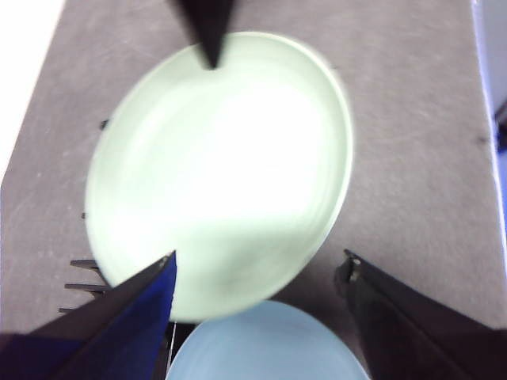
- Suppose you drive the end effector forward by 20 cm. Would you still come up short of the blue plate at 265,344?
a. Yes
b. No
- b
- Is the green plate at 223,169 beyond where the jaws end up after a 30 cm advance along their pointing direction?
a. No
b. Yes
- a
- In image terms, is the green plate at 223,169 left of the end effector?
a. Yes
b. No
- a
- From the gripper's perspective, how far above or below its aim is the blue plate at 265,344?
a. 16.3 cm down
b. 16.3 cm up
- a
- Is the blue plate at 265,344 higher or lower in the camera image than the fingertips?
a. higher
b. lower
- b
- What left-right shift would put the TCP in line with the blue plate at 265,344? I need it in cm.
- 0.5 cm right.
